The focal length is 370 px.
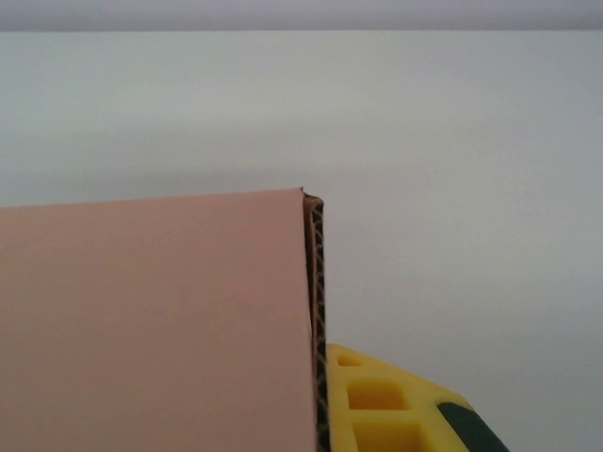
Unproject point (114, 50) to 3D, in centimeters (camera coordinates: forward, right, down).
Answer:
(37.9, -19.7, -18.2)

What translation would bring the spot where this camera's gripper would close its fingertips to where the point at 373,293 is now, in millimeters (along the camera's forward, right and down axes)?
(151, 46, 10)

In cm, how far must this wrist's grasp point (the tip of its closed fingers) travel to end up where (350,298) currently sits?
15.2

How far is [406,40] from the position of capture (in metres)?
0.407

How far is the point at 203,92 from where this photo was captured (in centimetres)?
34.8

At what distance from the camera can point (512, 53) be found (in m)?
0.405

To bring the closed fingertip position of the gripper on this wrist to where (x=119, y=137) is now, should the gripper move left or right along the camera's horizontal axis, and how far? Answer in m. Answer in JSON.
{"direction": "left", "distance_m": 0.159}

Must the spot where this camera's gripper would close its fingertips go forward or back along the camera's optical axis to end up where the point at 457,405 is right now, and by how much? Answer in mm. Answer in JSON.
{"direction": "back", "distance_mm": 31}

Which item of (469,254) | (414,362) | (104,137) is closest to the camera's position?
(414,362)

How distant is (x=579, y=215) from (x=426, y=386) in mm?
294

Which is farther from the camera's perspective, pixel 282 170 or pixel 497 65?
pixel 497 65

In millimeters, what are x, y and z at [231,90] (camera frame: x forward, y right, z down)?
(352, -69, -129)

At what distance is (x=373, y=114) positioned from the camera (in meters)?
0.341

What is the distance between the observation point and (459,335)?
231 mm

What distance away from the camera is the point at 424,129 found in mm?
333

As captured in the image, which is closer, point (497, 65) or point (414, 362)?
point (414, 362)

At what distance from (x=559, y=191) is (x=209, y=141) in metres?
0.294

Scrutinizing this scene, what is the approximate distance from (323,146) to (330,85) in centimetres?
8.4

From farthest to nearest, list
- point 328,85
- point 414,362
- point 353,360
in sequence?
point 328,85, point 414,362, point 353,360

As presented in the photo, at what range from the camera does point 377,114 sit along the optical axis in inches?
13.44

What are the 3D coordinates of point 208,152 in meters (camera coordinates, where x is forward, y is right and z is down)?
(0.308, -0.079, -0.061)

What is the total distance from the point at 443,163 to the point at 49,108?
0.352 meters

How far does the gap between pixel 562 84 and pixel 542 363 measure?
304 millimetres

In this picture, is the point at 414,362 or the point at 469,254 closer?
the point at 414,362

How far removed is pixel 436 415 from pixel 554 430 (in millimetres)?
205

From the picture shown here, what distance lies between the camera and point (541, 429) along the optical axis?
0.204 m

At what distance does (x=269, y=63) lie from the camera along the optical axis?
37.7 cm
